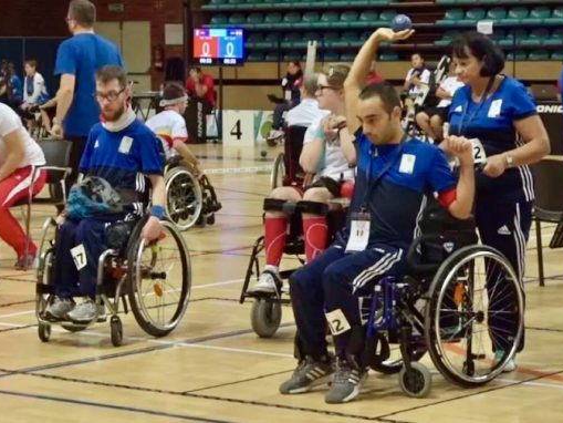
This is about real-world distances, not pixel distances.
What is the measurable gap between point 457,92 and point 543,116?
33.9ft

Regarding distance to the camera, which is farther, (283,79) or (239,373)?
(283,79)

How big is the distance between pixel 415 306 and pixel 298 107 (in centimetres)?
317

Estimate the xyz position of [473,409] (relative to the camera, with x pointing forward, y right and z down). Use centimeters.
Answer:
(477, 62, 64)

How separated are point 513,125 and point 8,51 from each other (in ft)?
77.4

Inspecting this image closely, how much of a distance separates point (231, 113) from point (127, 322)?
52.2ft

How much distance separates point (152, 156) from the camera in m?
6.27

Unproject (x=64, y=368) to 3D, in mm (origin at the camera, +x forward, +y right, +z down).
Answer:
(5649, -821, 593)

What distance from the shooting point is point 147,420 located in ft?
15.3

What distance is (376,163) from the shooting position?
5064mm

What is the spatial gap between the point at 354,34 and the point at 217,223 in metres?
12.4

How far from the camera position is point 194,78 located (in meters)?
22.0

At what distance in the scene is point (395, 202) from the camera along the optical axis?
501 cm

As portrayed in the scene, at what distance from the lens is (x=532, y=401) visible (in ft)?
16.1

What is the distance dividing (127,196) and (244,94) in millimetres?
17898

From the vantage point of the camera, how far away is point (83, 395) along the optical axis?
16.8ft

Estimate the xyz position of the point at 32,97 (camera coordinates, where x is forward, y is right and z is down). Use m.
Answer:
(24.85, -4.15, -1.89)

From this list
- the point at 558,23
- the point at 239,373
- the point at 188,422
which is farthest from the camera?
the point at 558,23

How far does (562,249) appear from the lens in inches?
372

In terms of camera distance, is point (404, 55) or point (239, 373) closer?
point (239, 373)

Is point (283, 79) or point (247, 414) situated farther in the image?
point (283, 79)

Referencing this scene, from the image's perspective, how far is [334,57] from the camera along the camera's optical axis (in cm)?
2322

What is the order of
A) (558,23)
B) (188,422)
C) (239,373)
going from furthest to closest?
(558,23), (239,373), (188,422)
